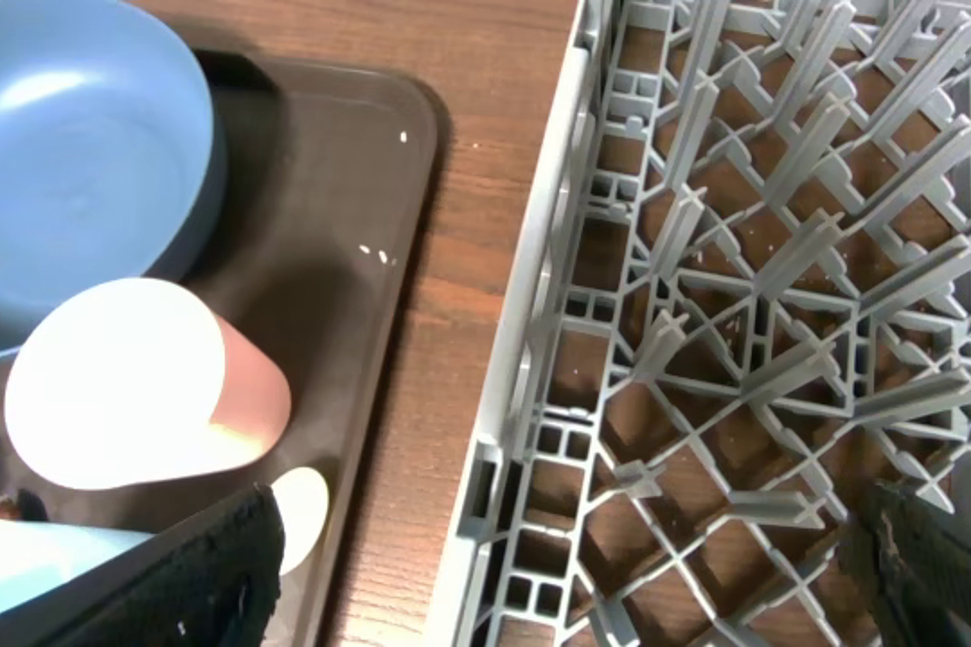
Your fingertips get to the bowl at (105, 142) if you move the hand twenty-six centimetres left, three centimetres up and twenty-seven centimetres forward.
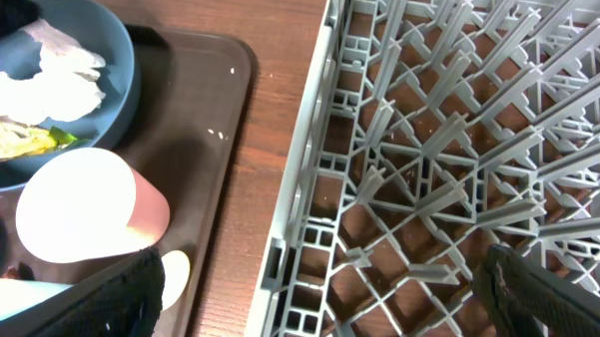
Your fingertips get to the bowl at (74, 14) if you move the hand twenty-five centimetres left, seven centimetres up and twenty-eight centimetres forward.
